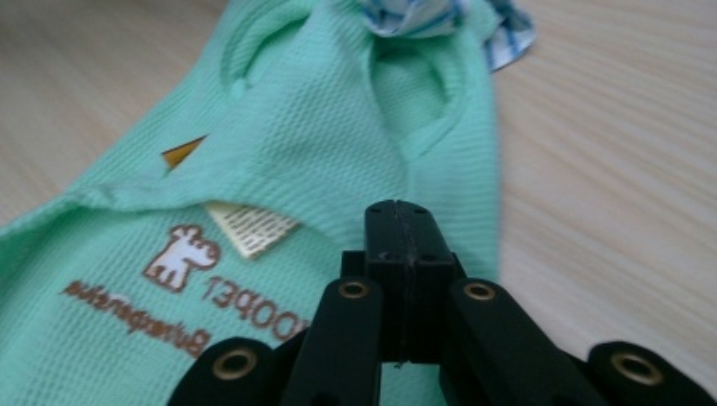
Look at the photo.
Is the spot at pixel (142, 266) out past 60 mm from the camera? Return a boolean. true
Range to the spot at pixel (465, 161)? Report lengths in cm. approx. 12.9 cm
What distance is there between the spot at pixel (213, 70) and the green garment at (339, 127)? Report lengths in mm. approx. 86 mm
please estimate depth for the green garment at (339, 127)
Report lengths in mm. approx. 120 mm
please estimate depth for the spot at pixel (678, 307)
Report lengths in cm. approx. 12.1 cm
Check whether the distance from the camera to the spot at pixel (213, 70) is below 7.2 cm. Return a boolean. false
